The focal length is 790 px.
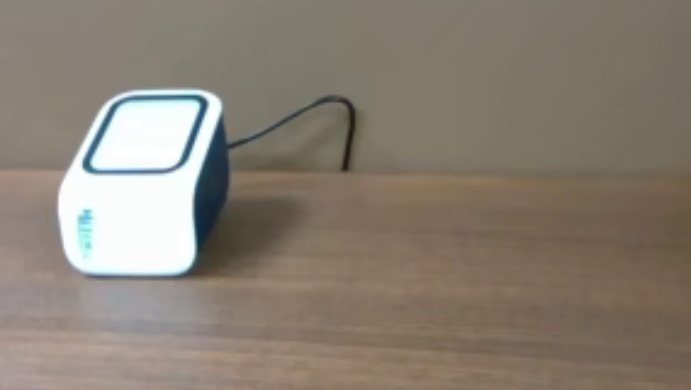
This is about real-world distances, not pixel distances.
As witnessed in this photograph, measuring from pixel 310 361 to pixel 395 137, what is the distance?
25.5 centimetres

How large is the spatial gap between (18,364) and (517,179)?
14.47 inches

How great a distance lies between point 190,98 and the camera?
56.6 cm

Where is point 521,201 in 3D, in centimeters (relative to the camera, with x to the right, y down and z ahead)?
(13.0, 0.5, 57.3)

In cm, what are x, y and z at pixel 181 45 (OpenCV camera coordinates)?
(-12.8, -11.8, 63.5)

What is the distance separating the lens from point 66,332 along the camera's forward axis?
47.1 cm

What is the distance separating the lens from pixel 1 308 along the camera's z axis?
1.640ft

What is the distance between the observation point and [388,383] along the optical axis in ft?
1.32

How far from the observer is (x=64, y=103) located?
681 mm

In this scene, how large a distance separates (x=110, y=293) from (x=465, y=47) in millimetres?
303

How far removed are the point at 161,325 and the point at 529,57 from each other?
0.32 m

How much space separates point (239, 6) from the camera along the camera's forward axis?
610mm

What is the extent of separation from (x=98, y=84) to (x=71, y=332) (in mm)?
263

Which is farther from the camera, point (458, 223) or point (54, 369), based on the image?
point (458, 223)

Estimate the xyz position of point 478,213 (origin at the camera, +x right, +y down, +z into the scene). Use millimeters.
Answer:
(96, 13, 562)

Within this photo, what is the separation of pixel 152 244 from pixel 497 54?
28.2 centimetres

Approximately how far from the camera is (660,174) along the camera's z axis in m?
0.60

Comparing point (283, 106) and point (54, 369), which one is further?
point (283, 106)

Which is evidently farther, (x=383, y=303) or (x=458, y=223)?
(x=458, y=223)

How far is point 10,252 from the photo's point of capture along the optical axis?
0.57 metres

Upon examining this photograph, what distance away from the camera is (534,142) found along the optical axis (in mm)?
608

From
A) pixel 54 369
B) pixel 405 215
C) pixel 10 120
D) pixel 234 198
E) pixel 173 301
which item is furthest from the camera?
pixel 10 120

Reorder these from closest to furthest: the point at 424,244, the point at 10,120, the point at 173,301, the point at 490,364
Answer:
the point at 490,364
the point at 173,301
the point at 424,244
the point at 10,120
